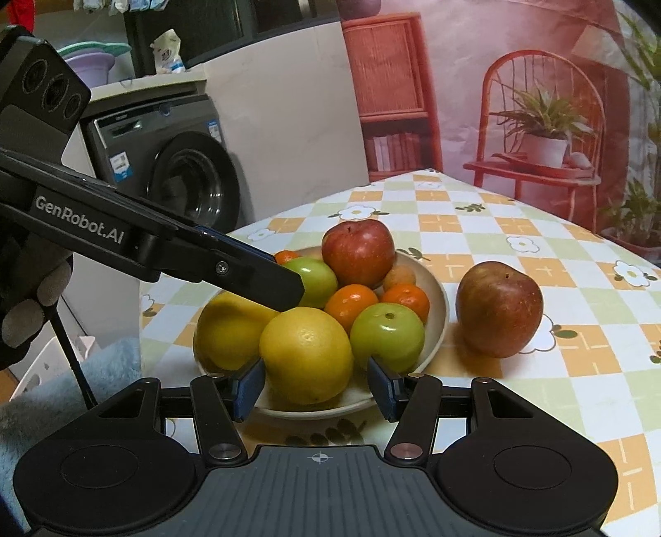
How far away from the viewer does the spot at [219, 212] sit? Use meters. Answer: 1.147m
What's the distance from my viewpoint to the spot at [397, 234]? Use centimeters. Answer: 36.0cm
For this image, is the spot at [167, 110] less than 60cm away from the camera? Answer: nope
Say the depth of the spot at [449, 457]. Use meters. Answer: 0.050m
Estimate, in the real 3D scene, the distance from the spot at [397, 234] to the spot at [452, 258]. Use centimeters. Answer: 8.3cm
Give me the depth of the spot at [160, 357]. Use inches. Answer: 9.9in
